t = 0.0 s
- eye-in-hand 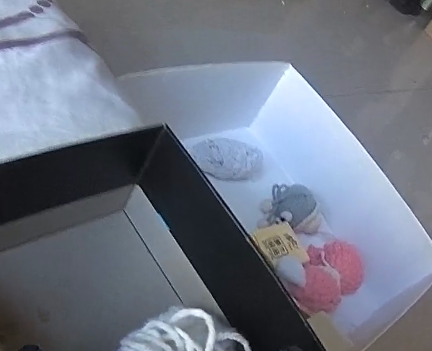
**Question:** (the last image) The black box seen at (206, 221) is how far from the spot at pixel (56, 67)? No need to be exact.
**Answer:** 0.18 metres

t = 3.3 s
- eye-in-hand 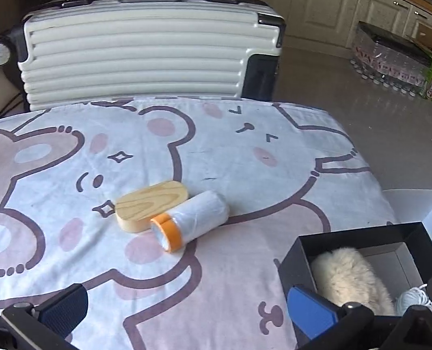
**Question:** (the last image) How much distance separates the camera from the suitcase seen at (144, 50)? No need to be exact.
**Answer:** 0.49 metres

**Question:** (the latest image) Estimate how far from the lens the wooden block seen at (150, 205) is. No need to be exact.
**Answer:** 0.35 metres

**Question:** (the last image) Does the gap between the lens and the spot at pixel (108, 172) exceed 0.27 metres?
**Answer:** yes

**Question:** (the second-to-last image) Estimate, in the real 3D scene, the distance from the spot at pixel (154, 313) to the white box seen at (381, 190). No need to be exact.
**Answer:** 0.37 metres

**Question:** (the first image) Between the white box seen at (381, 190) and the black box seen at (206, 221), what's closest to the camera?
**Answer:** the black box

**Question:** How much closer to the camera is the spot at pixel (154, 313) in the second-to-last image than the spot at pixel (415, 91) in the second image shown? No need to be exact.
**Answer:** 1.08 metres

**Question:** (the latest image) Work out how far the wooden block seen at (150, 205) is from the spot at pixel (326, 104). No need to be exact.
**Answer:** 0.87 metres

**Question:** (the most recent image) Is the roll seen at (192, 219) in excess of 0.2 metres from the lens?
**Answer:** yes

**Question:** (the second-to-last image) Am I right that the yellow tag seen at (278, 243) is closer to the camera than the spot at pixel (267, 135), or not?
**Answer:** yes

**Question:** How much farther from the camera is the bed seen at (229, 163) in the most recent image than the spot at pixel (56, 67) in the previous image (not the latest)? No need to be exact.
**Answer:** 0.14 metres

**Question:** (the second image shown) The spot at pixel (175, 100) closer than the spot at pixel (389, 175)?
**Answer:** yes

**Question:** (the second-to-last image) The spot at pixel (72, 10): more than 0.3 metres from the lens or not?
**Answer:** yes

